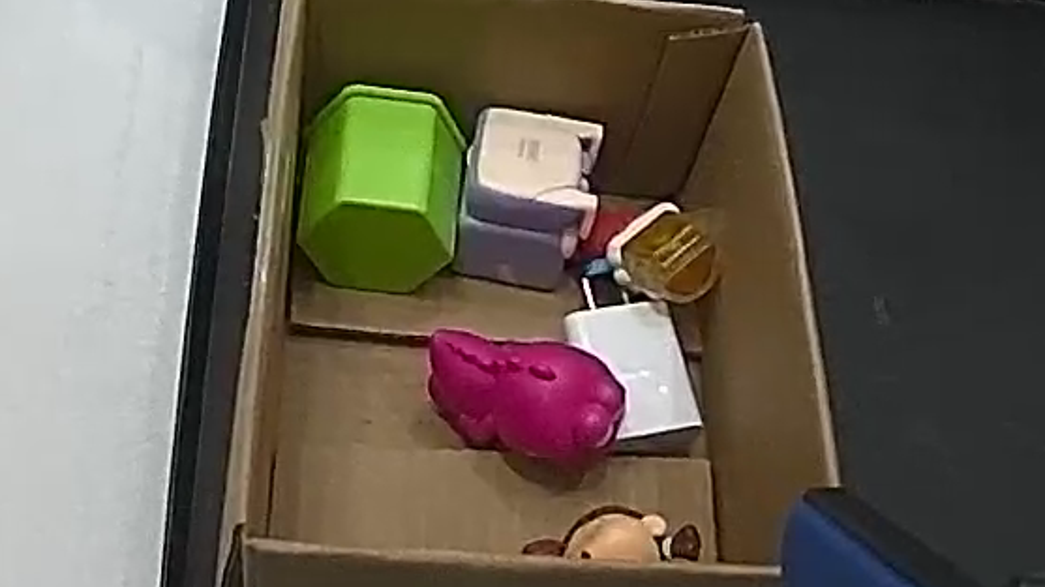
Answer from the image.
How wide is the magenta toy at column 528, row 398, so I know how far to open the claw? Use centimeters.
It measures about 3.7 cm.
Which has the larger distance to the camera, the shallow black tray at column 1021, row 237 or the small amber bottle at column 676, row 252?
The shallow black tray is further.
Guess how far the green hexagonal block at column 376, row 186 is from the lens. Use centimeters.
Somewhere near 44.1 cm.
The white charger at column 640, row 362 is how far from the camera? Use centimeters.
Estimated at 43.7 cm.
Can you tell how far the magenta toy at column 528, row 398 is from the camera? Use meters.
Estimated at 0.406 m.
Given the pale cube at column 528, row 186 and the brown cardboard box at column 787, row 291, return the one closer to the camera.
Looks like the brown cardboard box.
